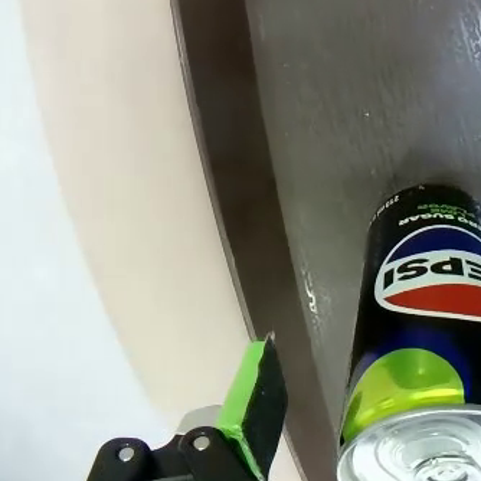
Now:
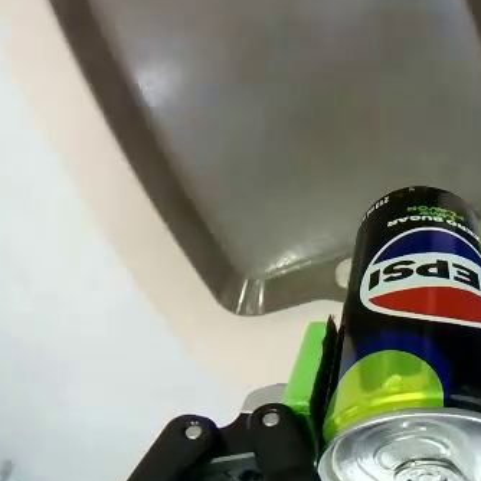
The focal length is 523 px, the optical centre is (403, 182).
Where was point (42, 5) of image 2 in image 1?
[155, 52]
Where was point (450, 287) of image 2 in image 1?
moved
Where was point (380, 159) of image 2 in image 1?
out of view
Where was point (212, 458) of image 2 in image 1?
on the gripper
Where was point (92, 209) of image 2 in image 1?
[149, 380]
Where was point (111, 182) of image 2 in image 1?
[199, 363]
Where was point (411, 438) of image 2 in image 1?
moved
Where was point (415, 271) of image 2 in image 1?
moved
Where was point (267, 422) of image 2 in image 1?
on the gripper
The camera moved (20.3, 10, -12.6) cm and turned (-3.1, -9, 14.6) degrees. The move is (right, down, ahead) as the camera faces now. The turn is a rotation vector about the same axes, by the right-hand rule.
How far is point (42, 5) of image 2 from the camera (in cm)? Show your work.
In image 1: (155, 52)
Lens distortion: too large to triangulate
Estimated depth ≈ 32.2 cm
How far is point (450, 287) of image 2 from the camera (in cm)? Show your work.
In image 1: it moved, so can't triangulate
Estimated depth ≈ 13.4 cm
